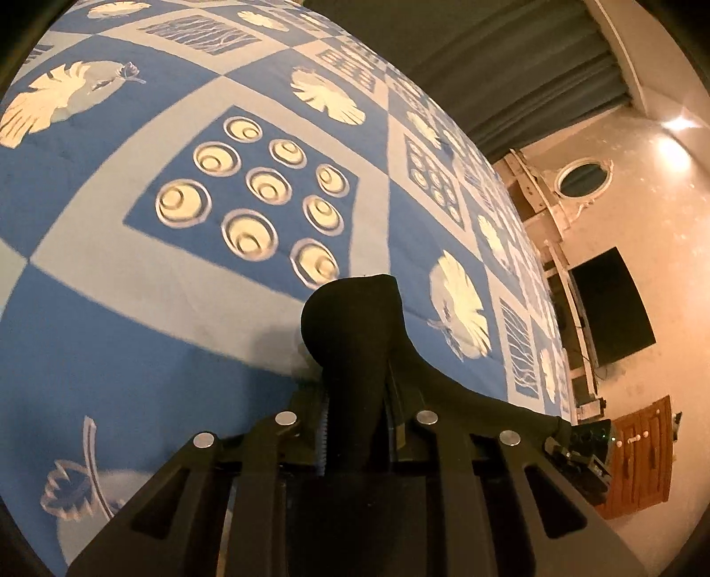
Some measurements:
For this image, determine the depth of pixel [363, 359].
[A] 9.8 cm [B] 15.9 cm
[A] 9.8 cm
What's the depth of pixel [396, 192] in this frame?
[A] 29.2 cm [B] 14.4 cm
[A] 29.2 cm
Pixel [431, 194] closer than pixel [446, 308]?
[A] Yes [B] No
[B] No
Let me know the depth of pixel [532, 239].
[A] 197.8 cm [B] 124.3 cm
[A] 197.8 cm
